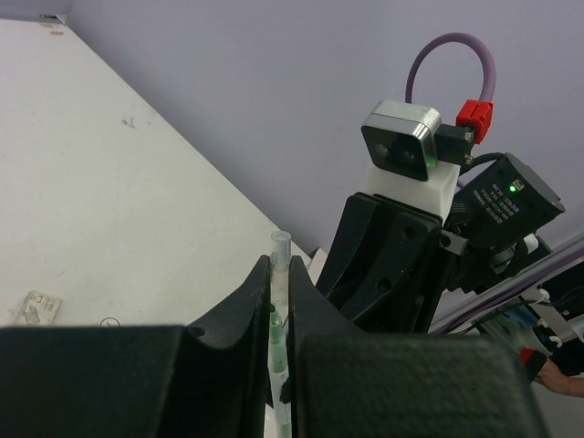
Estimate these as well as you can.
The vector from pixel (103, 209) to the cap at (280, 251) has a length of 448 mm.
The vector from pixel (332, 299) to pixel (143, 149) has a length of 547 mm.
The vector from pixel (203, 109) to pixel (316, 119) has a length of 243 mm.
